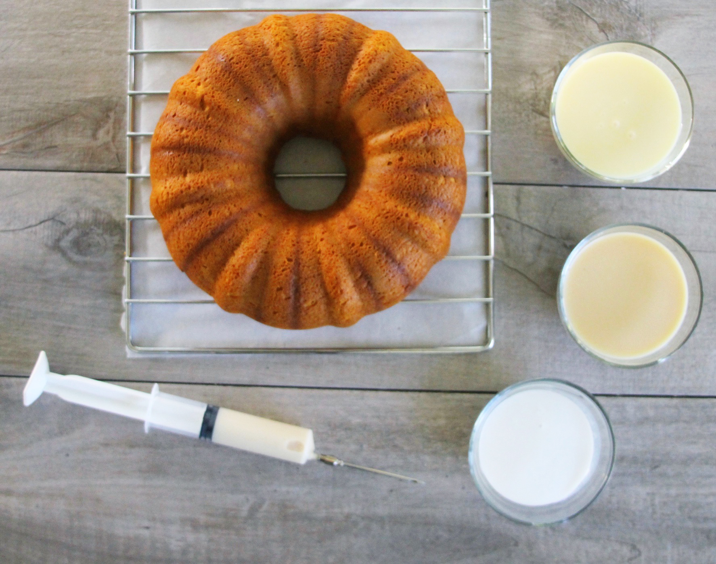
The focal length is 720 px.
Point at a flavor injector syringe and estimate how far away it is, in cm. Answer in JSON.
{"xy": [185, 416], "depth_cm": 50.1}
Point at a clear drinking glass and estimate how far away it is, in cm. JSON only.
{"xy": [690, 293], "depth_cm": 50.4}
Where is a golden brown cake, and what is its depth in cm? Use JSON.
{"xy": [248, 142], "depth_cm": 47.1}
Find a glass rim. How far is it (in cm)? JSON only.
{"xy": [532, 383], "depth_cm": 49.7}
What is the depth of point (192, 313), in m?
0.52
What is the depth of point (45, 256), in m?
0.53
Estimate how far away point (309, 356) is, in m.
0.53
